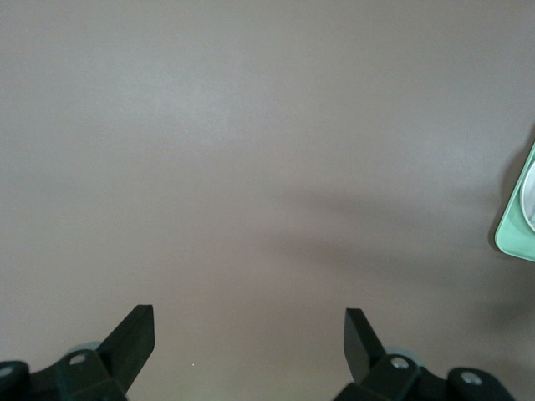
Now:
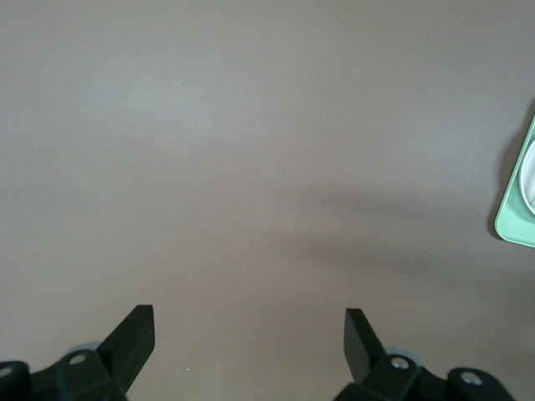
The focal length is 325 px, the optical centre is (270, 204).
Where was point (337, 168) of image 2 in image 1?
[347, 176]
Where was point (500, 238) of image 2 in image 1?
[499, 250]
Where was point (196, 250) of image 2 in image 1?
[208, 249]
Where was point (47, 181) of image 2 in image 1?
[65, 176]
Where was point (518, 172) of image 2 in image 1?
[520, 189]
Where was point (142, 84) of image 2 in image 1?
[163, 87]
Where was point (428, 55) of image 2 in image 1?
[440, 73]
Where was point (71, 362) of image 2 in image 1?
on the gripper
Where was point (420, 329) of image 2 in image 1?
[418, 334]
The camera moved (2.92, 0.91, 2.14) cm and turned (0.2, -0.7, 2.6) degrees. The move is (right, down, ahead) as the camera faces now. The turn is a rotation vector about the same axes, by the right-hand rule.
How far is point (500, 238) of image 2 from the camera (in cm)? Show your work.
In image 1: (499, 250)
Lens distortion: small
Without the rotation = (499, 250) rotated by (-0.2, 0.7, -2.6) degrees = (507, 241)
Shift in x = 507 - 500 = 7 px, too small to triangulate
Estimated depth: about 58.3 cm
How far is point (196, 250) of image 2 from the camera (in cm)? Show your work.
In image 1: (208, 249)
Lens distortion: small
Without the rotation = (208, 249) rotated by (-0.2, 0.7, -2.6) degrees = (214, 253)
Shift in x = 214 - 196 = 18 px
Pixels from centre = 214 - 270 = -56 px
Depth = (focal length * move right - pixels from centre * move ahead) / shift = (325 * 2.92 - (-56) * 2.14) / 18 = (949 - (-119.84)) / 18 = 1068.84 / 18 = 59.4 cm
